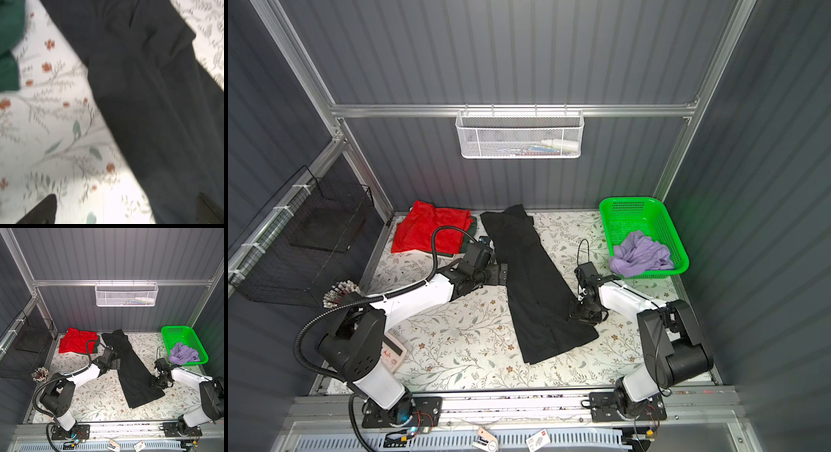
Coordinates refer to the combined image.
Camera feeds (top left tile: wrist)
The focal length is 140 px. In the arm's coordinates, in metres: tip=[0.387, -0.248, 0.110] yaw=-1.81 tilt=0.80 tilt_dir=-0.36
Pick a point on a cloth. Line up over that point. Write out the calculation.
Cloth: pixel (163, 105)
Spot straight below the gripper: (114, 188)
Error right in the picture: about 0.074 m
Error up in the picture: about 0.111 m
Picture right, in the arm's axes = (cos(yaw), sin(yaw)) = (cos(-1.81), sin(-1.81)) = (-0.237, -0.972)
Picture up, in the arm's axes = (-sin(yaw), cos(yaw)) = (0.972, -0.237)
Move = error right * picture right + error up * picture up = 0.074 * (-0.237, -0.972) + 0.111 * (0.972, -0.237) = (0.090, -0.098) m
New position = tip + move = (0.387, -0.248) + (0.090, -0.098) = (0.477, -0.346) m
Distance to move = sqrt(0.090^2 + (-0.098)^2) = 0.133 m
Already lined up (within 0.02 m)? 0.133 >= 0.02, so no
